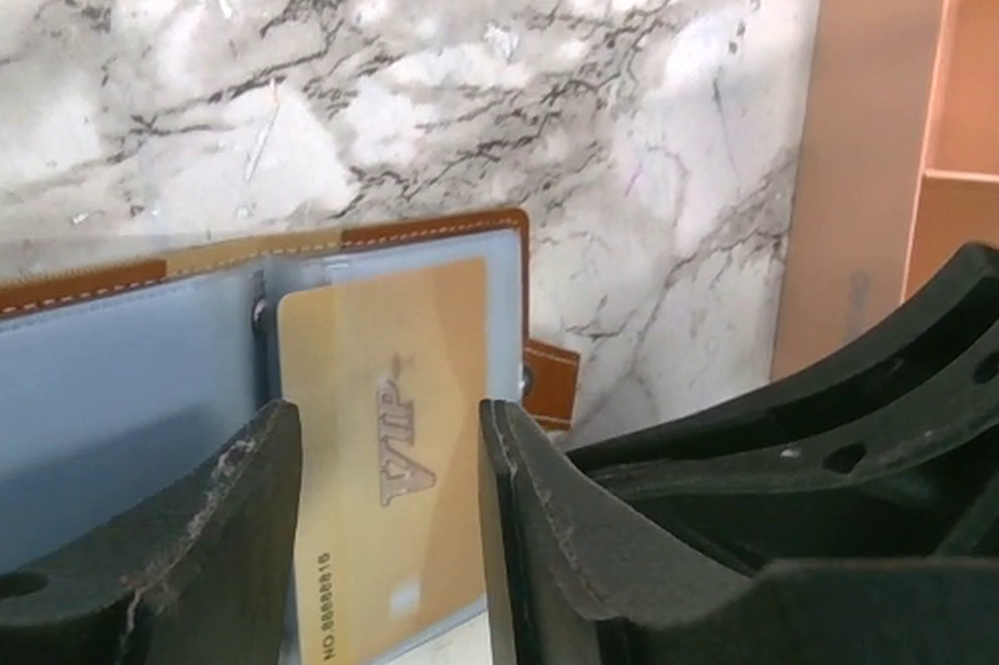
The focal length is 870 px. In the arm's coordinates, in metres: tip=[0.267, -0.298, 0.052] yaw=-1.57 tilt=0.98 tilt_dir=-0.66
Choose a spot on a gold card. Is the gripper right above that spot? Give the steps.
Gold card: at (382, 338)
Spot straight below the gripper: (271, 381)
Gap right in the image ~ 0.018 m
Gap up in the image ~ 0.009 m
Image right, in the arm's axes = (cos(yaw), sin(yaw)) = (cos(-1.57), sin(-1.57)) = (0.001, -1.000)
Image up, in the arm's axes = (-sin(yaw), cos(yaw)) = (1.000, 0.001)
Move = gap right * image right + gap up * image up = 0.018 * (0.001, -1.000) + 0.009 * (1.000, 0.001) = (0.009, -0.018) m
Target = tip + move = (0.267, -0.298) + (0.009, -0.018) = (0.276, -0.316) m
Distance to move = sqrt(0.009**2 + (-0.018)**2) = 0.02012 m
Lined up (within 0.02 m)? 0.02012 >= 0.02, so no
